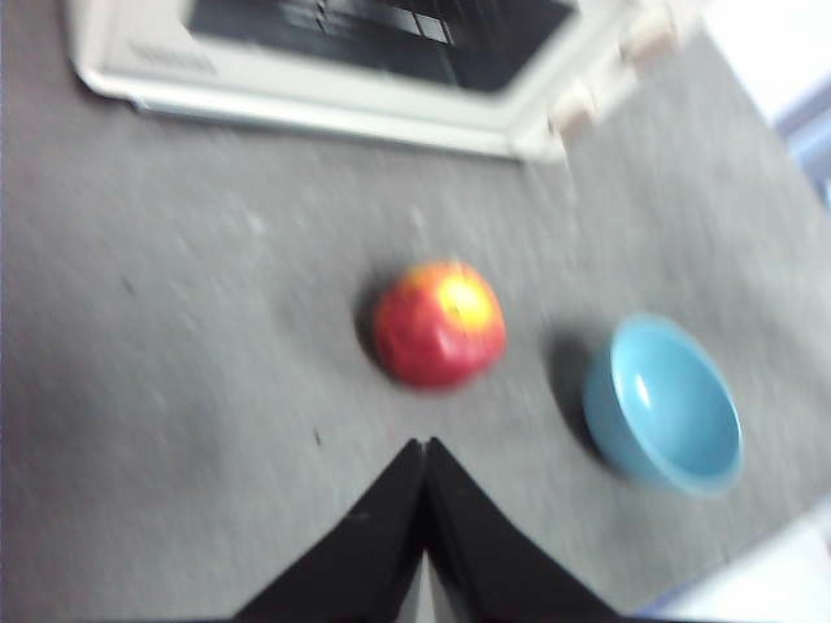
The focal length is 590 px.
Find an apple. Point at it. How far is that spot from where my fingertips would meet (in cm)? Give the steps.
Where the fingertips would meet: at (430, 453), depth ~ 12.3 cm
Apple: at (440, 323), depth ~ 32.1 cm
Forward = object depth - fingertip depth = 32.1 - 12.3 = 19.8 cm
Right of the fingertips ~ 0.7 cm
Down from the fingertips ~ -2.3 cm
Total distance = sqrt(forward**2 + right**2 + down**2) = sqrt(19.8**2 + 0.7**2 + (-2.3)**2) = 19.9 cm
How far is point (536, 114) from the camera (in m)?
0.465
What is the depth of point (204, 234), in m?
0.342
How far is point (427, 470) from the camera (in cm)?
10.4
